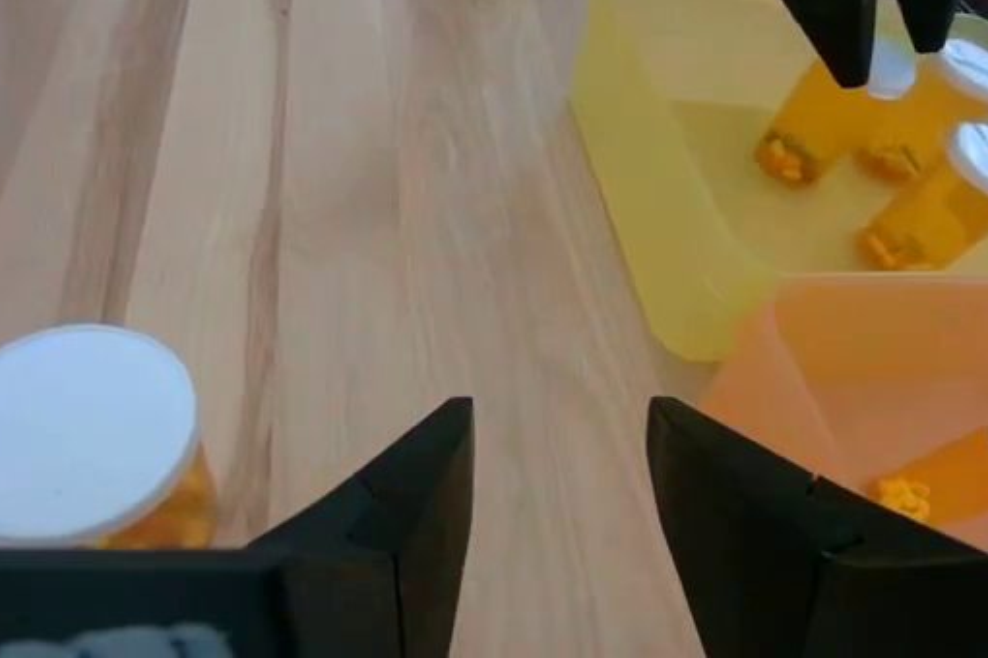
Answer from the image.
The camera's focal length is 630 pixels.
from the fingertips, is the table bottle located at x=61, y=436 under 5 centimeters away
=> no
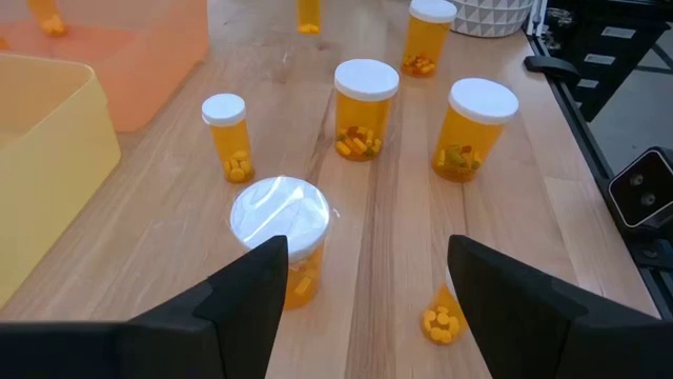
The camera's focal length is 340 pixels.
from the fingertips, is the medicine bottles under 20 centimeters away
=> yes
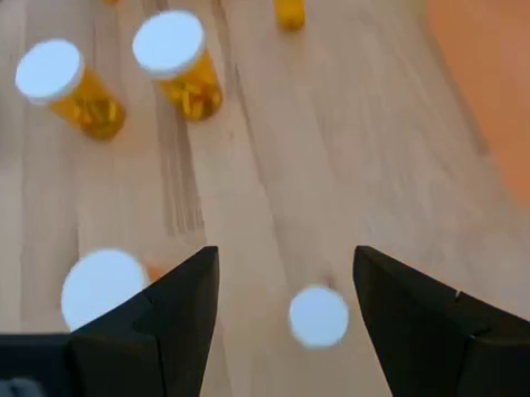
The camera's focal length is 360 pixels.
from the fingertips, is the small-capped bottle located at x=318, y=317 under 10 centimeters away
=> yes
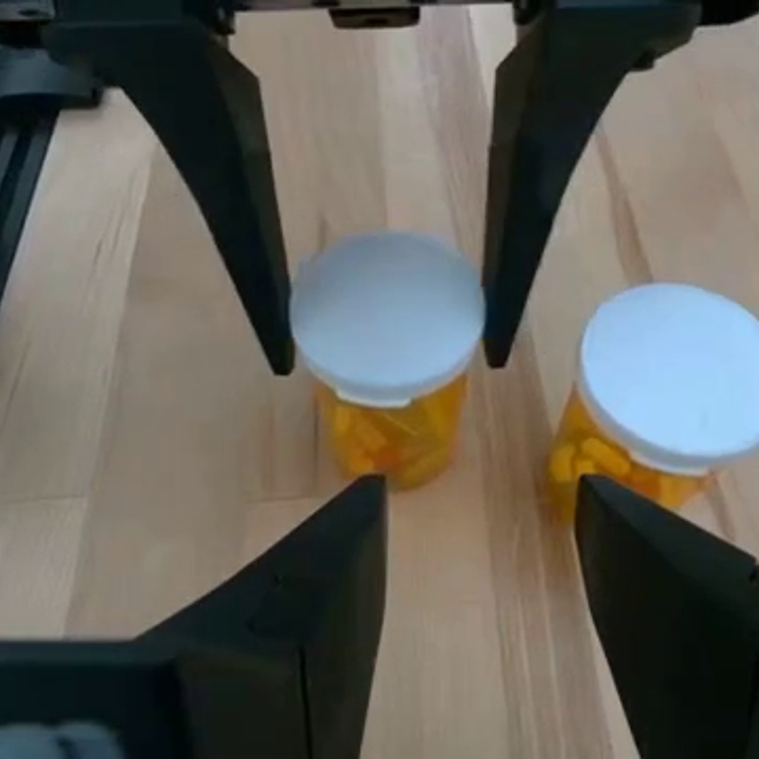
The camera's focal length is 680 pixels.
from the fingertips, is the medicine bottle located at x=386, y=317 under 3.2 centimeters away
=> no
